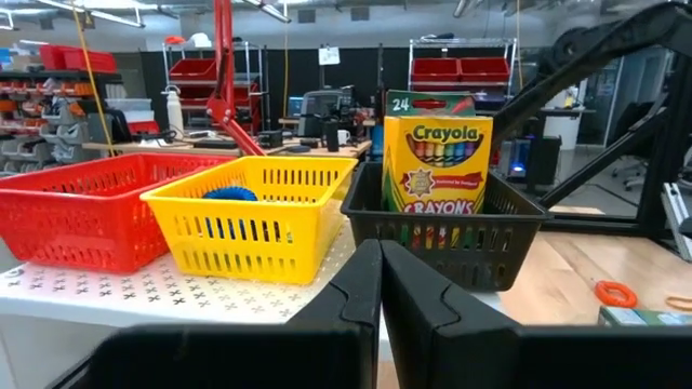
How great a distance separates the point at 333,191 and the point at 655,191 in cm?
70.6

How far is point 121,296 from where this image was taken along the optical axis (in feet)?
0.67

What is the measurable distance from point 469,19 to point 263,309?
15.643ft

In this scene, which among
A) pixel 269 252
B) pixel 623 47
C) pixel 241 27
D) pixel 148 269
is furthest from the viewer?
pixel 241 27

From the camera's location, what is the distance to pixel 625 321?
1.208ft

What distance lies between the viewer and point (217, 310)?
0.632 ft

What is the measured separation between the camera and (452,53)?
14.093ft

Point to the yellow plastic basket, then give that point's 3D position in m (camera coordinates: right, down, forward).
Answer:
[254, 211], at (-0.053, 0.008, 0.197)

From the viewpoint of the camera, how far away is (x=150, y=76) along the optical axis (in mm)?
4518

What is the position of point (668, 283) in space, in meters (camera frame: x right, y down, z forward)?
(0.454, 0.122, 0.492)

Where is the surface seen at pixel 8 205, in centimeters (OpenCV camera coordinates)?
(-21.2, 0.5, 21.6)

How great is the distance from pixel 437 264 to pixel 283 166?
19.2 centimetres

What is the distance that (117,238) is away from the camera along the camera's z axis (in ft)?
0.70

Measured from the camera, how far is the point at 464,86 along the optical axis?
13.375 feet

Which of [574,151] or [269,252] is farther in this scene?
[574,151]

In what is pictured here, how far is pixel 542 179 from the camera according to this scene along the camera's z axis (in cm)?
354.9

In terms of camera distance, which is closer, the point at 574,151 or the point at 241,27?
the point at 574,151

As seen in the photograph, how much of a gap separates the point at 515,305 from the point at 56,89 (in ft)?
9.91
